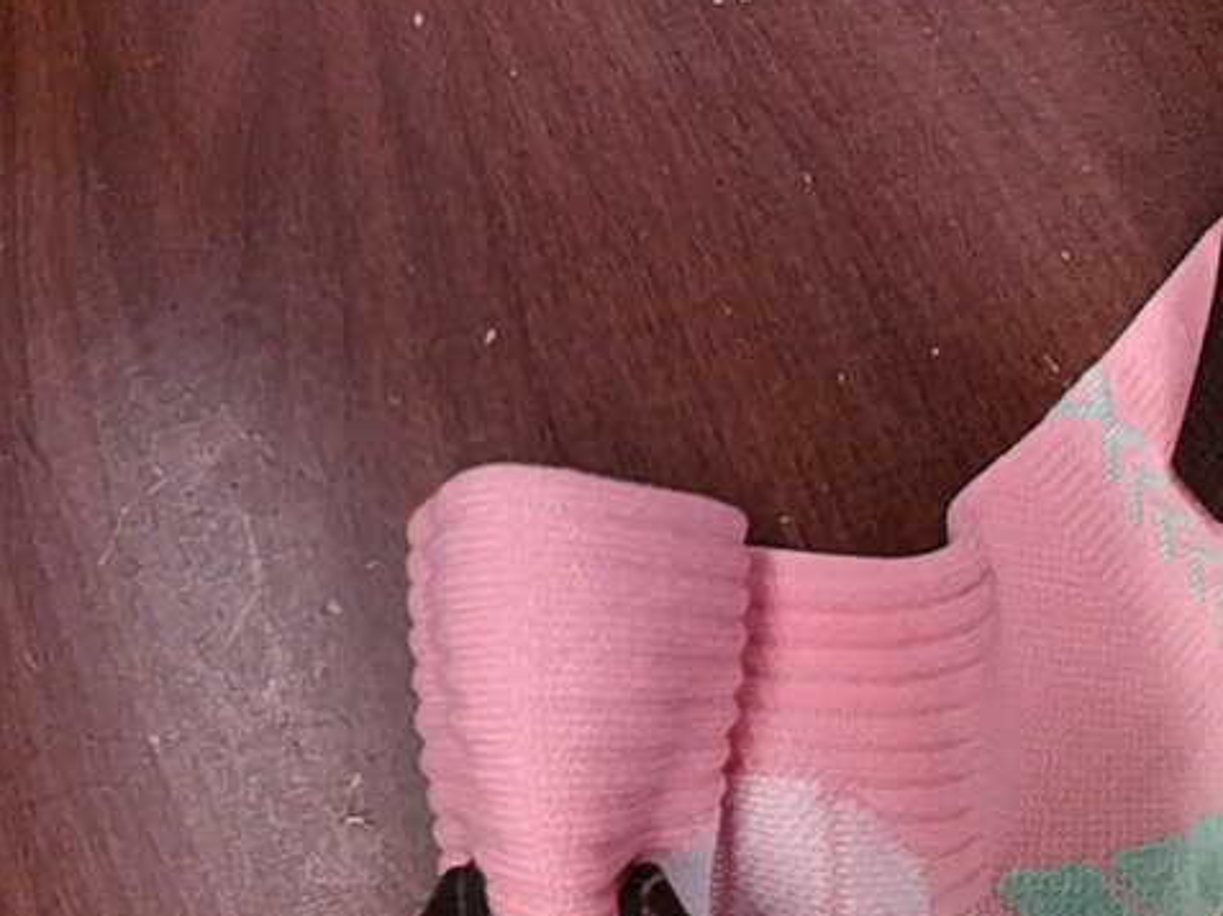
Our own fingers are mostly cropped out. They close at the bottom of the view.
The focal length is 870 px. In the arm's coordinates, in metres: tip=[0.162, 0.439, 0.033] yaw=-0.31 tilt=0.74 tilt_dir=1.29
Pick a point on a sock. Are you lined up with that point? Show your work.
Sock: at (980, 776)
Spot straight below the gripper: (555, 901)
Error right in the picture ≈ 0.060 m
Error up in the picture ≈ 0.010 m
Picture right, in the arm's axes = (cos(yaw), sin(yaw)) = (cos(-0.31), sin(-0.31)) = (0.952, -0.305)
Picture up, in the arm's axes = (-sin(yaw), cos(yaw)) = (0.305, 0.952)
Move = error right * picture right + error up * picture up = 0.060 * (0.952, -0.305) + 0.010 * (0.305, 0.952) = (0.060, -0.009) m
New position = tip + move = (0.162, 0.439) + (0.060, -0.009) = (0.222, 0.430) m
Distance to move = sqrt(0.060^2 + (-0.009)^2) = 0.061 m
Lined up (within 0.02 m)? 0.061 >= 0.02, so no
